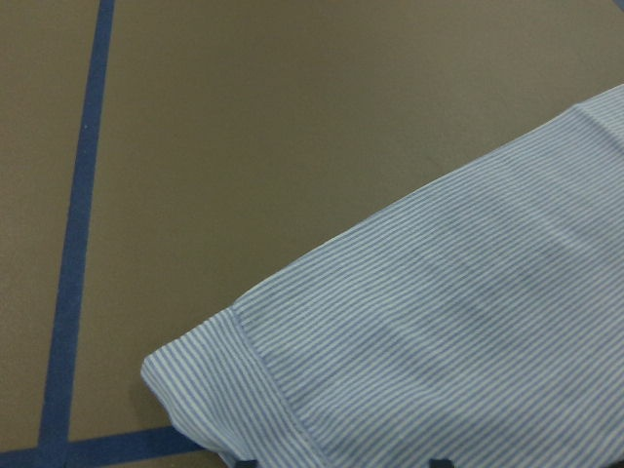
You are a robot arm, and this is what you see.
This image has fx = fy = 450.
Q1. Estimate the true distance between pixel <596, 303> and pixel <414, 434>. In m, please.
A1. I'd say 0.109 m.

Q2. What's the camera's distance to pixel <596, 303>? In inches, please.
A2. About 8.1 in.

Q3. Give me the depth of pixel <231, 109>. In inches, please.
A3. The camera is 10.2 in from pixel <231, 109>.

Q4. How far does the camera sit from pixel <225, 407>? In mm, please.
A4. Roughly 166 mm from the viewpoint.

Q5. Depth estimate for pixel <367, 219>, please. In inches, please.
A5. Depth: 8.7 in.

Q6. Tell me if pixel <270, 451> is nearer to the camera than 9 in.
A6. Yes.

